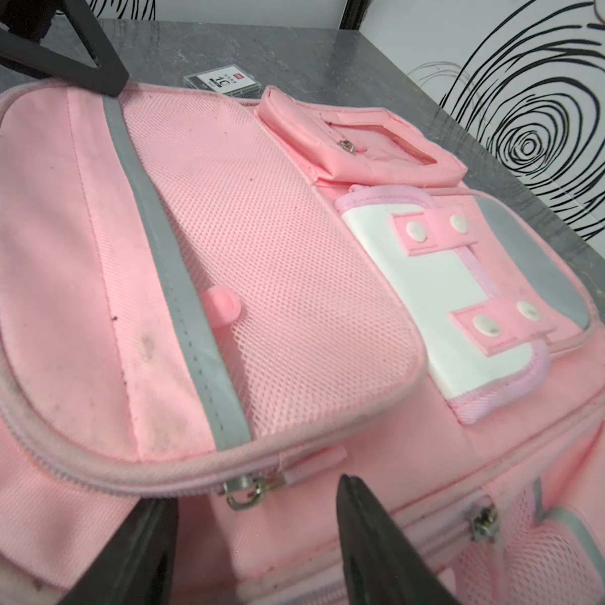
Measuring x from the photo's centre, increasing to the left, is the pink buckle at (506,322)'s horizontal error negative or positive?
negative
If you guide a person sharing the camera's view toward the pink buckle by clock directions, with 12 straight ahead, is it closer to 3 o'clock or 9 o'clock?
3 o'clock
